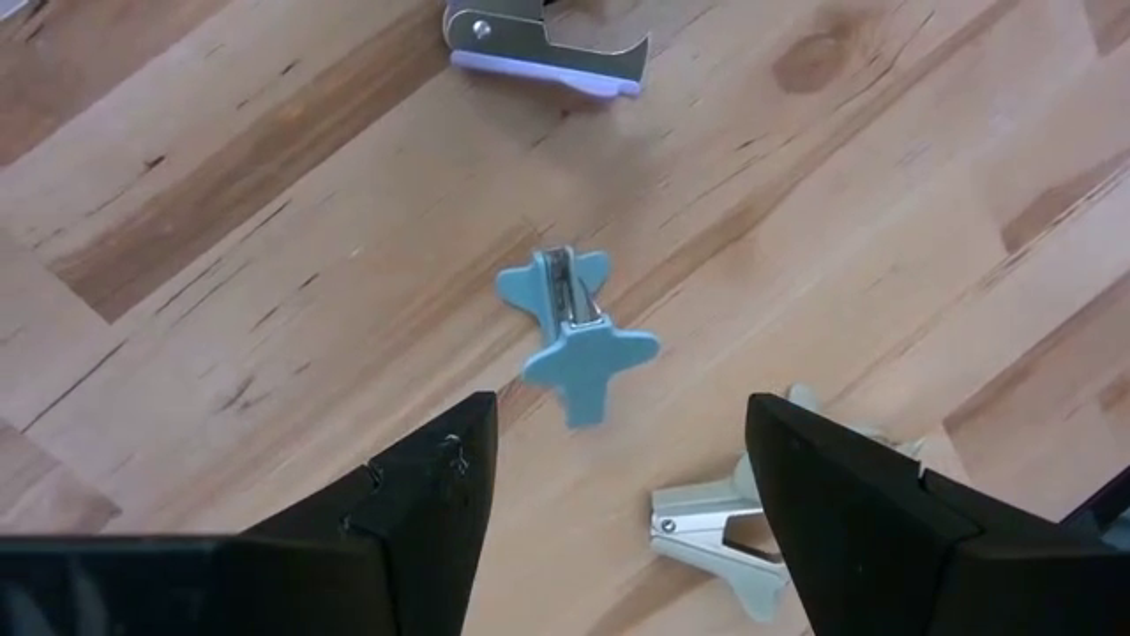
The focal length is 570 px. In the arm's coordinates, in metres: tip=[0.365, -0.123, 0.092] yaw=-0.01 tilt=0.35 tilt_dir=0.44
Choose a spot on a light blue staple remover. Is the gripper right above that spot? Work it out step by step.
Light blue staple remover: at (548, 288)
Going straight down, the gripper lands at: (556, 363)
Error right in the picture ≈ 0.006 m
Error up in the picture ≈ 0.015 m
Picture right, in the arm's axes = (cos(yaw), sin(yaw)) = (cos(-0.01), sin(-0.01)) = (1.000, -0.010)
Picture up, in the arm's axes = (-sin(yaw), cos(yaw)) = (0.010, 1.000)
Move = error right × picture right + error up × picture up = 0.006 × (1.000, -0.010) + 0.015 × (0.010, 1.000) = (0.006, 0.015) m
Goal = tip + move = (0.365, -0.123) + (0.006, 0.015) = (0.371, -0.108) m
Length of the move = √(0.006² + 0.015²) = 0.016 m
Lined up (within 0.02 m)? 0.016 < 0.02, so yes
